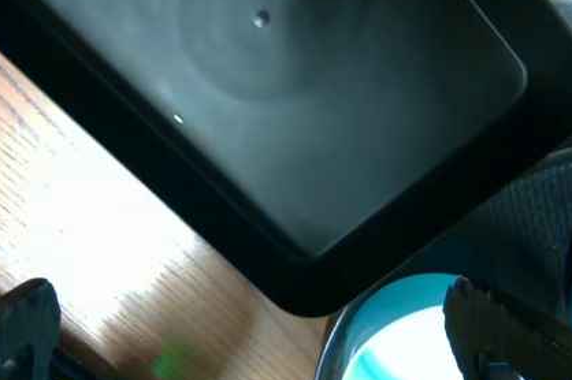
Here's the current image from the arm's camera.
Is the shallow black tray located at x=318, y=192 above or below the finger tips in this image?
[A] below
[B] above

B

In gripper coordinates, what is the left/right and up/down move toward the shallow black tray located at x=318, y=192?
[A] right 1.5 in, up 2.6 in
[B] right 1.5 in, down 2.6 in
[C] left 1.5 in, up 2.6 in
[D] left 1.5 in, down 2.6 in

B

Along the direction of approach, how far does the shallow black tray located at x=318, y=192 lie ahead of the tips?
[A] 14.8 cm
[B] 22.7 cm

A

